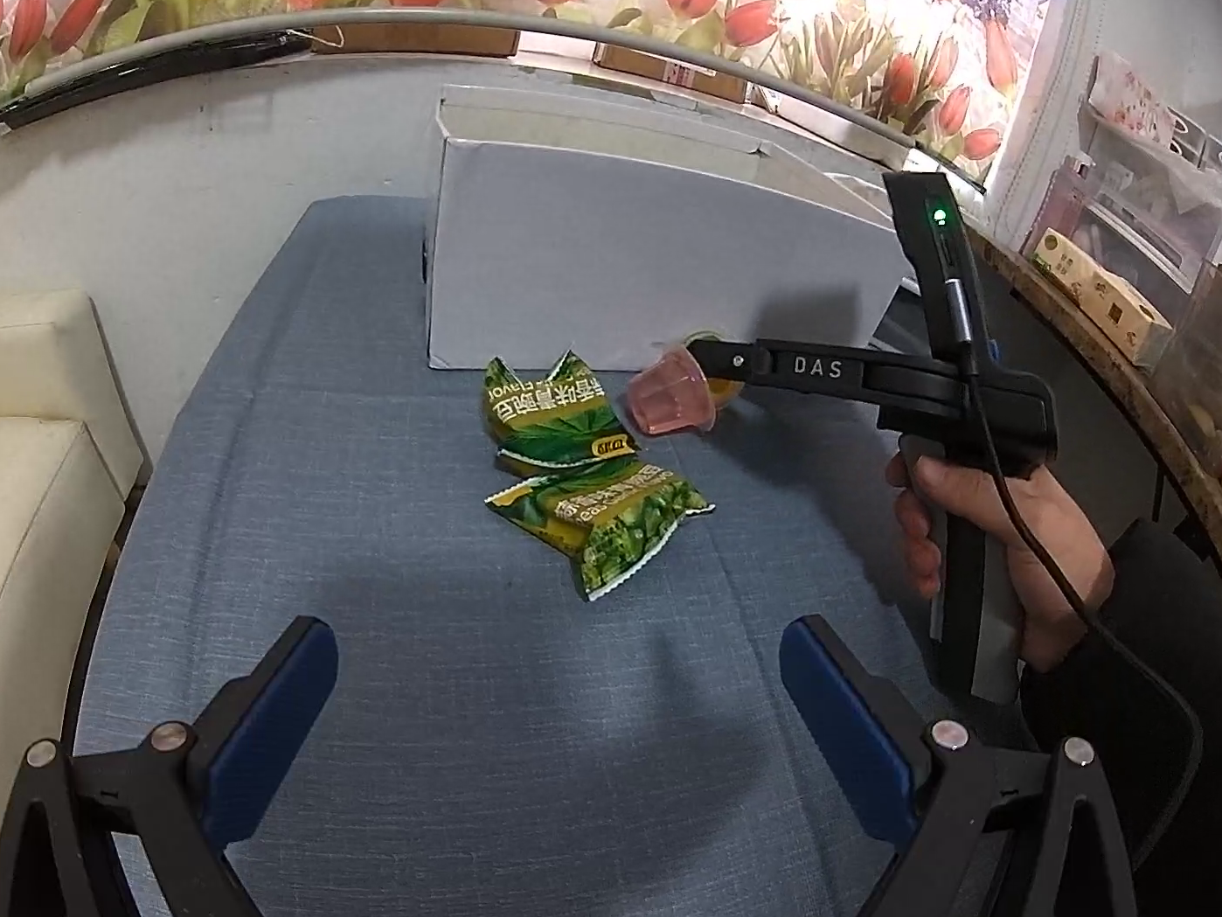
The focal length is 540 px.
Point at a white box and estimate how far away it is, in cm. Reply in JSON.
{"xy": [614, 232], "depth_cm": 23.1}
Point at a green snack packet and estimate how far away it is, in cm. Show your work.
Location: (560, 421)
Edge pixels: (490, 425), (605, 395)
Span in pixels = √((605 − 490)² + (425 − 395)²) = 119 px
Real span ≈ 5.1 cm
Distance = focal length × real span / span in pixels = 540 × 5.1 / 119 = 23.1 cm
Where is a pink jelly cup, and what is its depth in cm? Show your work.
Location: (667, 398)
Edge pixels: (633, 416), (707, 380)
Span in pixels = √((707 − 633)² + (416 − 380)²) = 82 px
Real span ≈ 4.0 cm
Distance = focal length × real span / span in pixels = 540 × 4.0 / 82 = 26.3 cm
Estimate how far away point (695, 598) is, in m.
0.204
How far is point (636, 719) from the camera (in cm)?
16.5
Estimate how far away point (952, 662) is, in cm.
17.5
